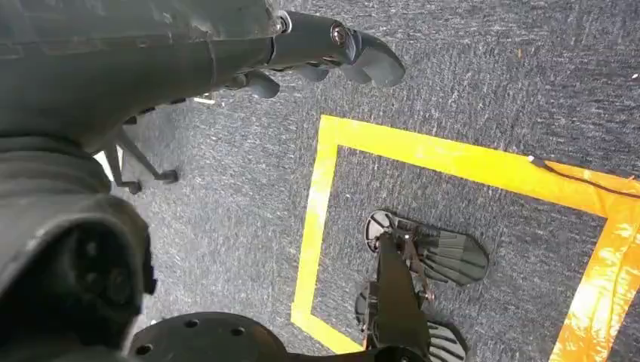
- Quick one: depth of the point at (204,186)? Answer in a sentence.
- Seen from the camera, the point at (204,186) lies at a depth of 121.5 cm.
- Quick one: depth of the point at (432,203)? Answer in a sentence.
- Seen from the camera, the point at (432,203) lies at a depth of 65.4 cm.
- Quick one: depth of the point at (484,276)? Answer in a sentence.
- Seen from the camera, the point at (484,276) lies at a depth of 60.4 cm.
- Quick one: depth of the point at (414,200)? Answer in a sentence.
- Seen from the camera, the point at (414,200) lies at a depth of 67.7 cm.
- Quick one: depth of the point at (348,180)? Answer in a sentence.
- Seen from the camera, the point at (348,180) lies at a depth of 77.9 cm.
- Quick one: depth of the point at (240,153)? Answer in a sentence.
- Seen from the camera, the point at (240,153) lies at a depth of 104.9 cm.
